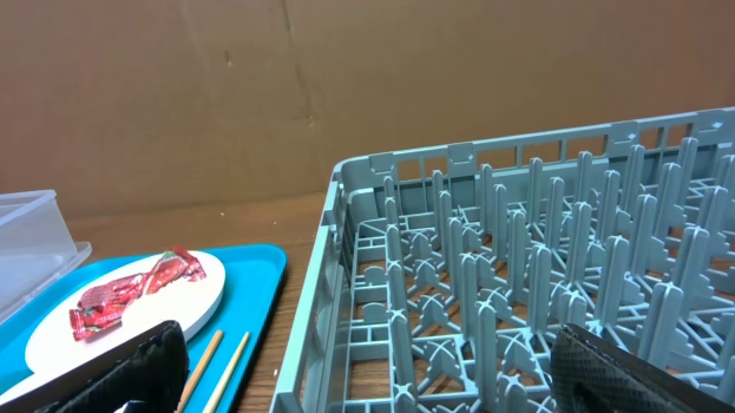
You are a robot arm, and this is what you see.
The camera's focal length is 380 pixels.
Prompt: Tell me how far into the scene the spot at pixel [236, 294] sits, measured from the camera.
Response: 42.4 cm

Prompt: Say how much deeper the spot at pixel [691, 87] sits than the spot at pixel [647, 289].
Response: 21.6 cm

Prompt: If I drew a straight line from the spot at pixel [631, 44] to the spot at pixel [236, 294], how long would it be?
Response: 60.8 cm

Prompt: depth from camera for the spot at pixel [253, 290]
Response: 42.6 cm

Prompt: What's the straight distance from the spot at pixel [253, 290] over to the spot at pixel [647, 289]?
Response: 37.9 cm

